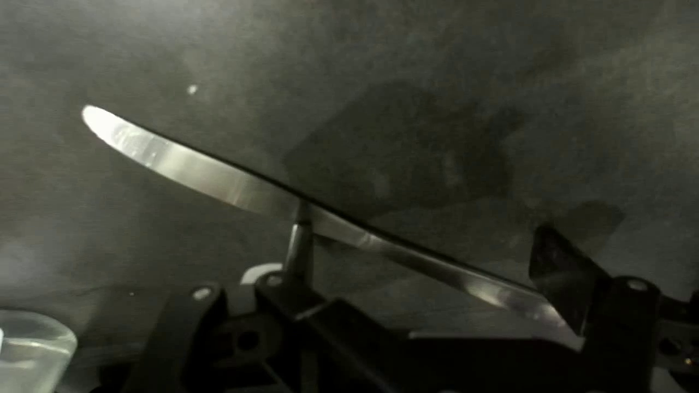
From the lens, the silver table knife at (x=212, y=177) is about 14.5 cm away.
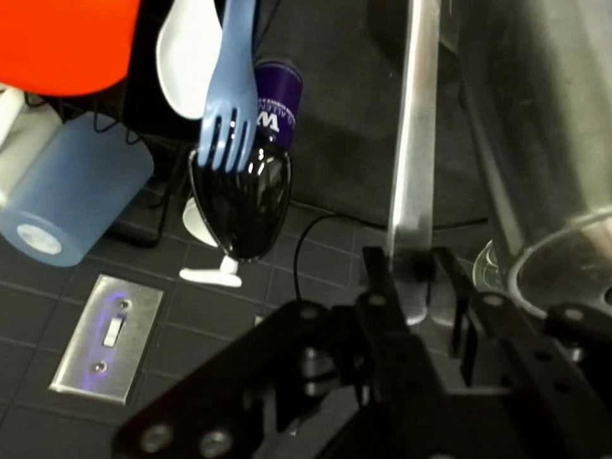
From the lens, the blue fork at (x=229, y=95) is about 22.7 cm away.
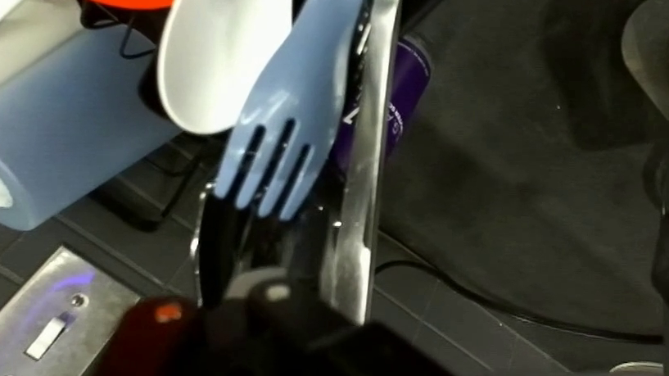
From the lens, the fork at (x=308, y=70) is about 17.0 cm away.
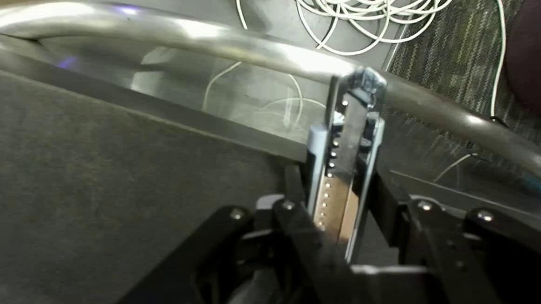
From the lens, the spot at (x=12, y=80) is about 15.6 cm away.
